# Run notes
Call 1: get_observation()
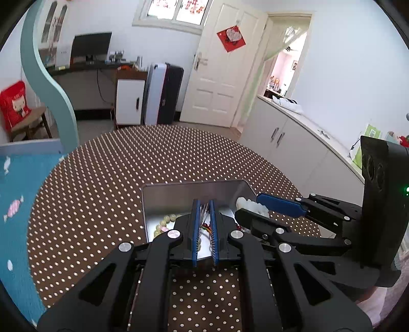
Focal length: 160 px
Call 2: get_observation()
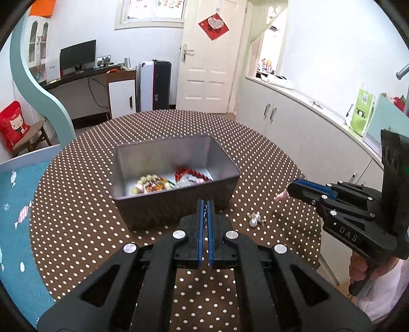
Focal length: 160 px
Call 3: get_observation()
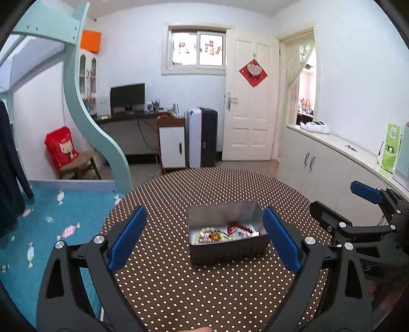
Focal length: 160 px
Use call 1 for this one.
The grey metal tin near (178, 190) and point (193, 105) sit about 208.3 cm from each other.
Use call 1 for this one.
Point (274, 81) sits 441.8 cm from the camera.
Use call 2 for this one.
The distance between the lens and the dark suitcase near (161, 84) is 149.6 cm.
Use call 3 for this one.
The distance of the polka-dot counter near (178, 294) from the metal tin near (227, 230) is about 17.2 cm.
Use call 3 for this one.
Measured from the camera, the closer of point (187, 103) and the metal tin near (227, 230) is the metal tin near (227, 230).
